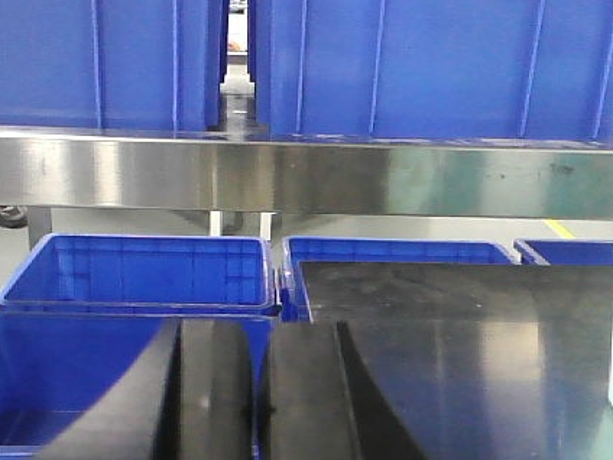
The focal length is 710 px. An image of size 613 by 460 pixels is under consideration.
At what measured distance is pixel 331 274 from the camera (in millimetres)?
603

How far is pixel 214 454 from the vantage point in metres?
0.092

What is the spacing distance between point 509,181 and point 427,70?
0.122 m

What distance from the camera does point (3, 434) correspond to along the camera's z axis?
0.954m

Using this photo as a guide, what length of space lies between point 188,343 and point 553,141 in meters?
0.611

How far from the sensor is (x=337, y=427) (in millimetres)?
91

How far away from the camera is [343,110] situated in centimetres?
64.5

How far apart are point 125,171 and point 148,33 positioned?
11.9 centimetres

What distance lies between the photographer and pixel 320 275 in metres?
0.599

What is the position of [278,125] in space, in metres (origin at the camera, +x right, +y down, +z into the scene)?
(-0.025, -0.094, 0.641)

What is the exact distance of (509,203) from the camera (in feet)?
2.036

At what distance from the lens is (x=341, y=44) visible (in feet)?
2.053

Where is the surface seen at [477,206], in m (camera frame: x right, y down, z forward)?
(0.143, -0.020, 0.621)

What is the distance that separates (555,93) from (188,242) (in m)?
0.756

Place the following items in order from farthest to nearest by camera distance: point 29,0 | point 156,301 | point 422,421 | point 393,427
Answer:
point 156,301, point 29,0, point 422,421, point 393,427

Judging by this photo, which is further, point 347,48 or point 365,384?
point 347,48

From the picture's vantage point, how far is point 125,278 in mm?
1270

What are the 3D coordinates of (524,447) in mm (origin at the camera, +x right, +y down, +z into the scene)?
(113, 114, 397)

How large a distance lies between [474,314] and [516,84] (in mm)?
231

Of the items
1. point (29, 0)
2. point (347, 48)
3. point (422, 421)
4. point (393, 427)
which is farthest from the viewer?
point (347, 48)

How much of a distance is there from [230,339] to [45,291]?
1155 mm

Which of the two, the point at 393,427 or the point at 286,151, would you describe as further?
the point at 286,151

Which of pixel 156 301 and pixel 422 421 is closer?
pixel 422 421
